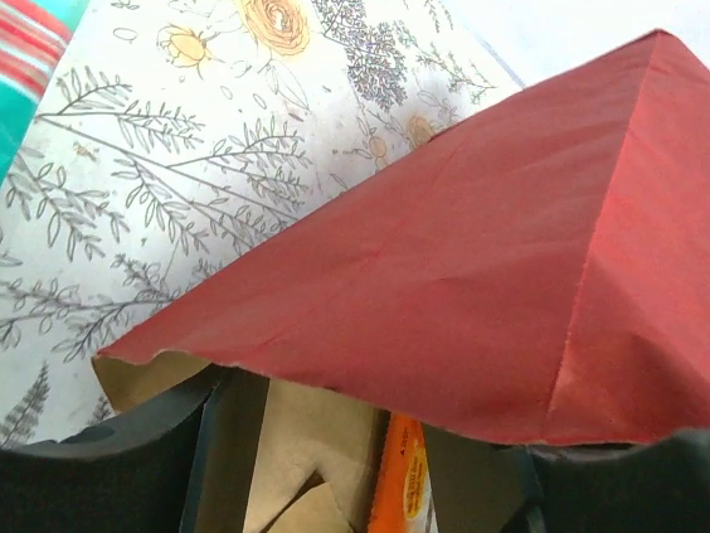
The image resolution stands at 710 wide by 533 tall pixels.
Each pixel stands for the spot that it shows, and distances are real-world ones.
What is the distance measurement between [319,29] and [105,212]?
0.145 metres

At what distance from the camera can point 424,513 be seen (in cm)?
20.7

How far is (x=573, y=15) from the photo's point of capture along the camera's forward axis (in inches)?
14.77

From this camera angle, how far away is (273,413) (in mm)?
179

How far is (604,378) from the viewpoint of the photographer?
85mm

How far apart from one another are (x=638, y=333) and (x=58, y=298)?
0.148 m

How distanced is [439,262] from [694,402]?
0.186 feet

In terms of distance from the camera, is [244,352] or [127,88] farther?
[127,88]

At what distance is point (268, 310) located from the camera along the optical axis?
120mm

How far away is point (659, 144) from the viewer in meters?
0.149

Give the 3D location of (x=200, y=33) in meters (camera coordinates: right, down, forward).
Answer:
(-0.060, -0.091, 0.193)

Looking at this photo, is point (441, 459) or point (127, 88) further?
point (127, 88)

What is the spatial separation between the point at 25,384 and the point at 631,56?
0.241 m

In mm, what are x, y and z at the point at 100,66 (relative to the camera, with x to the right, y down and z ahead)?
(-84, -66, 162)

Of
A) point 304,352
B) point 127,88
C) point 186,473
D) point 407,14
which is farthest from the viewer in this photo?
point 407,14

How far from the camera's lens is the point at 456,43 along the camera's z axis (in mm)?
336

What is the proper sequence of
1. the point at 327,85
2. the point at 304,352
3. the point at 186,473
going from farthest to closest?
the point at 327,85 → the point at 304,352 → the point at 186,473

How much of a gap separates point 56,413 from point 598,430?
0.135 metres

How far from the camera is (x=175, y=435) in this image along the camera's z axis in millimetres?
76

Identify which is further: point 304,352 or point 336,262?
point 336,262

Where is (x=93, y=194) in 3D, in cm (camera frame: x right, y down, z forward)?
(-8.2, -2.2, 15.2)

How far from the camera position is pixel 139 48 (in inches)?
6.83

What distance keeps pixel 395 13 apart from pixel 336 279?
22.9 cm
